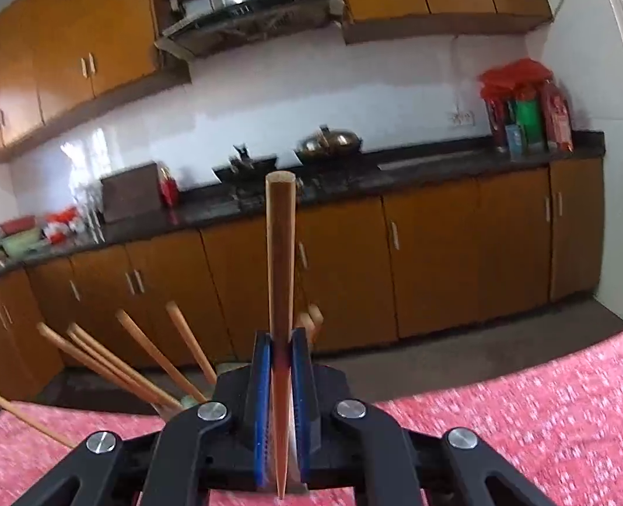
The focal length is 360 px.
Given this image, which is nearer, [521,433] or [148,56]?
[521,433]

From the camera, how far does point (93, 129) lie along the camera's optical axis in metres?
1.915

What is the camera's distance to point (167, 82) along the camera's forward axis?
168.6 cm

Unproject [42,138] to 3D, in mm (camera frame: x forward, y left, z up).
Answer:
(1795, 1748, 761)

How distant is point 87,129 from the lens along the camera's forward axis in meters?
1.914

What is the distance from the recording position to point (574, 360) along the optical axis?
1.377ft

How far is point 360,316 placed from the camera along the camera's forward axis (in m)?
1.561

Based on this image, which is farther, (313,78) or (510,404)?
(313,78)

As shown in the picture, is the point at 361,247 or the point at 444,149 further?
the point at 444,149

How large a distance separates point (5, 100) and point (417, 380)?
2.751 m

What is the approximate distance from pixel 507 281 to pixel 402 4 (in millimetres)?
1359

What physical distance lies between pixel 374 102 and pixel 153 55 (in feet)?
3.851

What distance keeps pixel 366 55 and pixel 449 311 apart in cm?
138.6

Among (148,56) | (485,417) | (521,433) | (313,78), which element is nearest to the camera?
(521,433)

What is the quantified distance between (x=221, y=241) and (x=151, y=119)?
102.0cm

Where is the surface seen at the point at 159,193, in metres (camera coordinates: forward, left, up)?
(1.938, 0.875, 0.345)

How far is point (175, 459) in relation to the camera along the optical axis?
0.193 ft

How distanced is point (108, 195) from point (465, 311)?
82.38 inches

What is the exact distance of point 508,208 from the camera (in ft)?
4.548

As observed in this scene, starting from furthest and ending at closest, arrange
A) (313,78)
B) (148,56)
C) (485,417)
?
(313,78)
(148,56)
(485,417)

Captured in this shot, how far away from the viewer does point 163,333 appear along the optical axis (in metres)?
1.623

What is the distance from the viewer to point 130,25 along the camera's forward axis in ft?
4.495

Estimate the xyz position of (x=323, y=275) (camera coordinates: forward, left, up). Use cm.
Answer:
(150.5, -5.0, -9.3)
